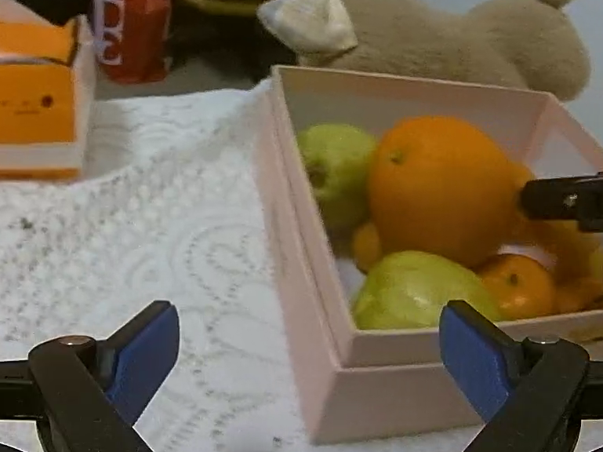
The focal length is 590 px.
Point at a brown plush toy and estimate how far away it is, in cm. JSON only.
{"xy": [521, 41], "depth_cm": 39.1}
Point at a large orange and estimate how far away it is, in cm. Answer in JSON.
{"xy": [442, 187], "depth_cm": 23.9}
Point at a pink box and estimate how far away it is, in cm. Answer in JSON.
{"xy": [364, 385], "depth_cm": 19.3}
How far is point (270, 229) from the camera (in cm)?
30.2
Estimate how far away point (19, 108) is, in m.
0.286
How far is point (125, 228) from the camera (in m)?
0.294
